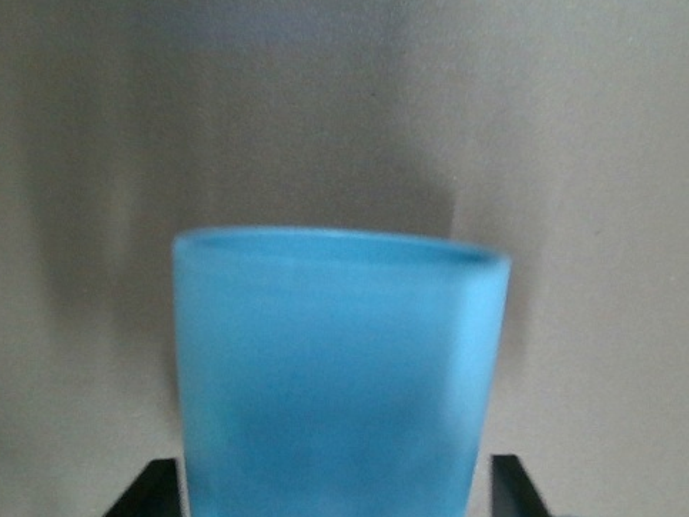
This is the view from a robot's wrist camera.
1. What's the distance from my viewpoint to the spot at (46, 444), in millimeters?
171mm
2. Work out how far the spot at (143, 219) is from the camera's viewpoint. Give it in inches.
6.4in
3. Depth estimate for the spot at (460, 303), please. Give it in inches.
4.6in
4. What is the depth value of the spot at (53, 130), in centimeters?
15.8cm
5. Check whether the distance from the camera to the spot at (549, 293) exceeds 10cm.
yes
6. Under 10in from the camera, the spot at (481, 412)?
yes
